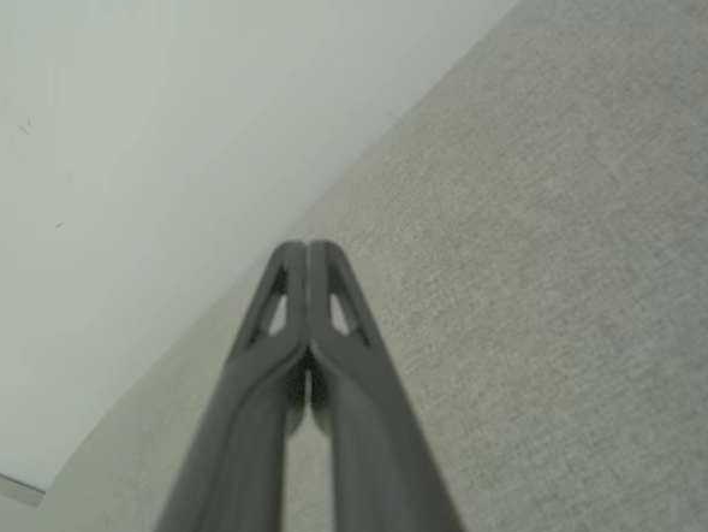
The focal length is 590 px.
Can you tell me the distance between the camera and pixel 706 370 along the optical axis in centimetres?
17.7

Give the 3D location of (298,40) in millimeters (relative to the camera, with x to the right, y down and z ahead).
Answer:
(-56, -228, 575)

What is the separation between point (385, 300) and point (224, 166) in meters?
0.406

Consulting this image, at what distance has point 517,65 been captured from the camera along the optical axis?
0.341m

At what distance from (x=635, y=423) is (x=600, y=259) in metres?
0.063

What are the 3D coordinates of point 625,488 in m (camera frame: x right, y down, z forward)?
(0.077, 0.063, 0.179)

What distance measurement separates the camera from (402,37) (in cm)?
57.9

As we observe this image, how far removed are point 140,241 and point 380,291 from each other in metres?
0.493

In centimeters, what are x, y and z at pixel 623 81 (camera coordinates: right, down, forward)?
(11.7, -8.1, 26.0)

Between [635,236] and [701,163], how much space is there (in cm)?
3.3

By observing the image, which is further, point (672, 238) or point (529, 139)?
point (529, 139)

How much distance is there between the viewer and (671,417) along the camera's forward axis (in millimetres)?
178

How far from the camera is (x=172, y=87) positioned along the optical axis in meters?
0.597

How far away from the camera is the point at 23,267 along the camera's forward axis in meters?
0.740

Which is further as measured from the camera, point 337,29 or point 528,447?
point 337,29

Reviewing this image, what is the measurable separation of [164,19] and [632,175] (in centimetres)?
48.5

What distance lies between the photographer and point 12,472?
3.394 feet

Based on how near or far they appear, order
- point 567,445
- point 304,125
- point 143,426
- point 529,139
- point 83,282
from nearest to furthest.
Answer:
point 567,445 < point 529,139 < point 143,426 < point 304,125 < point 83,282

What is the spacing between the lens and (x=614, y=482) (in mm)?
181

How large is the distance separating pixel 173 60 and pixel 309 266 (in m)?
0.561

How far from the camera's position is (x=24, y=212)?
687 millimetres

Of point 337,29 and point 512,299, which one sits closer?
point 512,299

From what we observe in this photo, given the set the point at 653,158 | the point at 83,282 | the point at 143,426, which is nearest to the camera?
the point at 653,158
